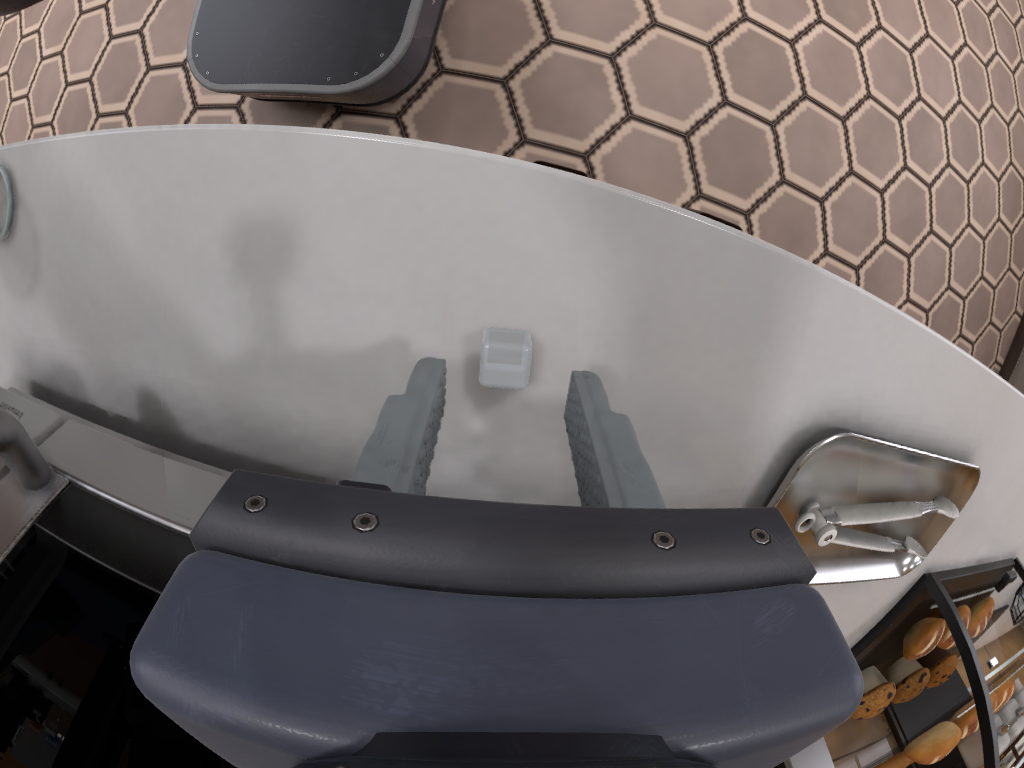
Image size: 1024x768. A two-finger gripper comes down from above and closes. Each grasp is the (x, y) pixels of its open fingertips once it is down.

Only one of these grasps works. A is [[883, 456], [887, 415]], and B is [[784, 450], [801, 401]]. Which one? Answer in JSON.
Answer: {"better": "A", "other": "finger_hits_object"}

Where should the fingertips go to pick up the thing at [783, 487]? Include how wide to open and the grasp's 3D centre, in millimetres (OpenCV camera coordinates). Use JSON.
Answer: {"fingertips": [[873, 454], [887, 414]], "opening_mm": 32, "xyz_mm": [244, 34, 224]}

